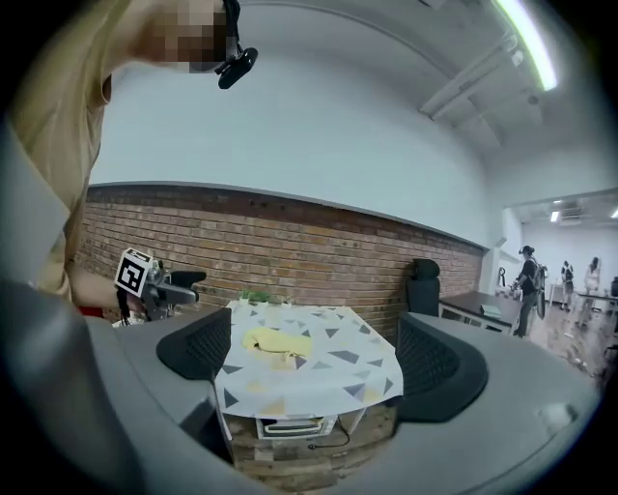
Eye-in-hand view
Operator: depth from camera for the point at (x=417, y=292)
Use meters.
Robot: 0.920
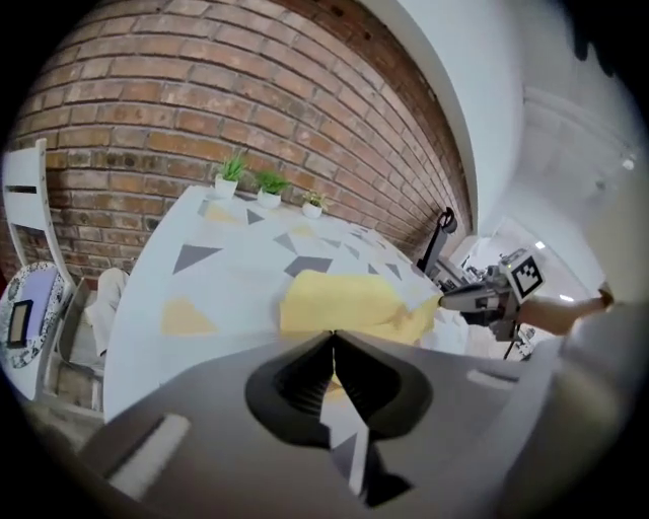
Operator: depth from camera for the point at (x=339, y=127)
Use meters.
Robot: 0.377
